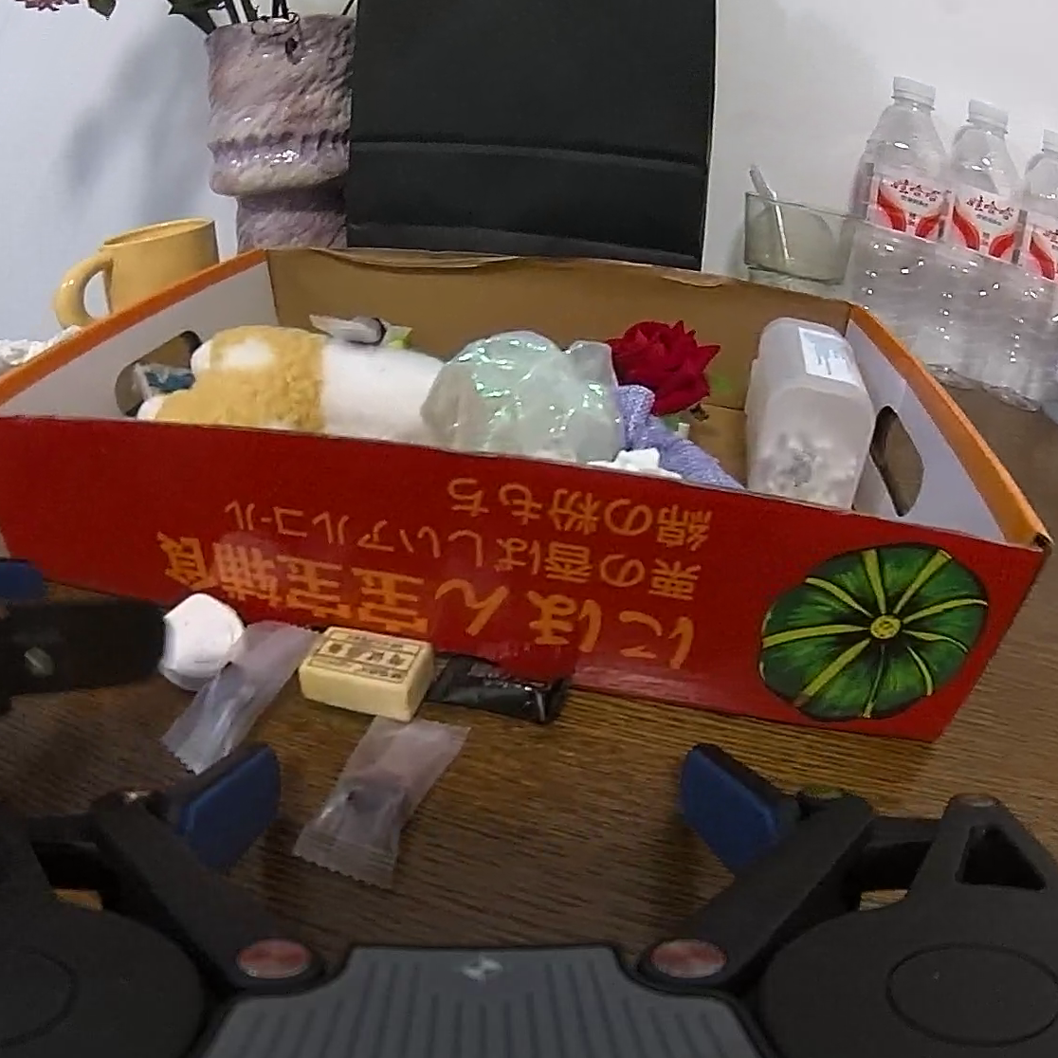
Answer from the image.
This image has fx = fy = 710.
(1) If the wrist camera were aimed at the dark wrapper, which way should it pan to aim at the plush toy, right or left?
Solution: left
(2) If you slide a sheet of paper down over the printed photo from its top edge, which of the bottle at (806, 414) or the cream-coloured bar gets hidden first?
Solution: the bottle
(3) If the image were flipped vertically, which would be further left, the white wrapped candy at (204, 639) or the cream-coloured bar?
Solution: the white wrapped candy
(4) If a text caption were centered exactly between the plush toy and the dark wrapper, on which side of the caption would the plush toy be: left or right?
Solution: left
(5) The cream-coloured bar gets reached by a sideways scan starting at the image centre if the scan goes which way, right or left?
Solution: left
